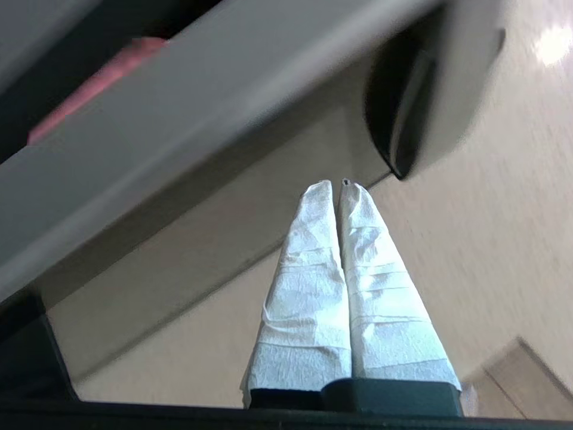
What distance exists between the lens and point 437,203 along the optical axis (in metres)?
0.364

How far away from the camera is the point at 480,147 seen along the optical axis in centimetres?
36.5

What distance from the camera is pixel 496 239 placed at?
1.155ft

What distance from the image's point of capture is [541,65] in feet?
1.197

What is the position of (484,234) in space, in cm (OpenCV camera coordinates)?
(18.6, 1.8, 35.4)

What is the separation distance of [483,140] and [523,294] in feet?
0.487

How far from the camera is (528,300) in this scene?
0.341m

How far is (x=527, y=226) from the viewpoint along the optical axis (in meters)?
0.349

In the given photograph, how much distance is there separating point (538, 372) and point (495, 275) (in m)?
0.092

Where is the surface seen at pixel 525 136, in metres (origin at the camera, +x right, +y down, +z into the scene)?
(0.229, -0.075, 0.360)

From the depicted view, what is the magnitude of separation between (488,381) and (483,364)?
0.016 m

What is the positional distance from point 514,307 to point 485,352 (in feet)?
0.160

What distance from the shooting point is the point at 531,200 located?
0.352 metres

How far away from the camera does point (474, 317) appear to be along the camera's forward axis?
34.6 cm
